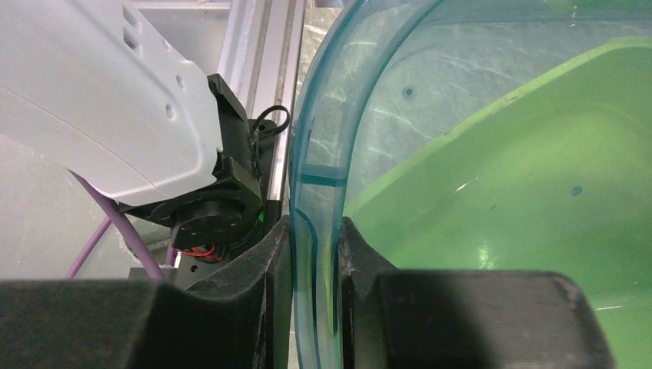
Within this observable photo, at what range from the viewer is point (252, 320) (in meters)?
0.07

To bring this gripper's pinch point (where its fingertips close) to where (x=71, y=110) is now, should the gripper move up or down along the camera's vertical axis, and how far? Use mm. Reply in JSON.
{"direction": "up", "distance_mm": 44}

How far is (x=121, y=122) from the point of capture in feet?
0.41

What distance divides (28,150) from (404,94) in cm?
40.1

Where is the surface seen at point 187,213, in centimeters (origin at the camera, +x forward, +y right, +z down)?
(18.7, -8.1, 1.7)

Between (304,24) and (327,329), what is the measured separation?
36.2cm

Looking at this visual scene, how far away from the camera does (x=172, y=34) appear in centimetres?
39.5

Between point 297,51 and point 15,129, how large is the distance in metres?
0.30

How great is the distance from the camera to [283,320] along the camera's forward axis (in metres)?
0.11

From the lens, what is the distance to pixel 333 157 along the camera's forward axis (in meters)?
0.12

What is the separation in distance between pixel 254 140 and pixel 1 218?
256 mm

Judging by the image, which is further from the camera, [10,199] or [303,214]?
[10,199]

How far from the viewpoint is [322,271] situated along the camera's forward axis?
0.408 feet

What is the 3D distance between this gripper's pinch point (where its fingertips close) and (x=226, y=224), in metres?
0.09

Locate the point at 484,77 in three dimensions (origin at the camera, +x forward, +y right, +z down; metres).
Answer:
(0.353, 0.163, -0.113)

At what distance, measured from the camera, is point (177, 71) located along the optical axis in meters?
0.15

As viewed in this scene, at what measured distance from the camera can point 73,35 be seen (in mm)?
94

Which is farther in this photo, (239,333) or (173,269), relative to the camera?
(173,269)

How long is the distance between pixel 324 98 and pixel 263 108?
253 millimetres

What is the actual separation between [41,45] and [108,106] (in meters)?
0.03

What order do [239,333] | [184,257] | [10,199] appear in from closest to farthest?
[239,333] → [184,257] → [10,199]

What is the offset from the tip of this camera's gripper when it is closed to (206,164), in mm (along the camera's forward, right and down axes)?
(8, -54, -27)

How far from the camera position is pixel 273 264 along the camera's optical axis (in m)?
0.09

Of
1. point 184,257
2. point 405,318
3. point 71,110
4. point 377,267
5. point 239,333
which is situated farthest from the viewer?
point 184,257

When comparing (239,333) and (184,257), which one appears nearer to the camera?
(239,333)

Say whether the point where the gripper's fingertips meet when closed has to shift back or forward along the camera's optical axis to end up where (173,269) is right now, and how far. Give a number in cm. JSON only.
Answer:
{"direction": "forward", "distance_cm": 14.6}

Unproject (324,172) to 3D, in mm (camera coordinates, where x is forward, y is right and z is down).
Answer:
(120, -3, -4)
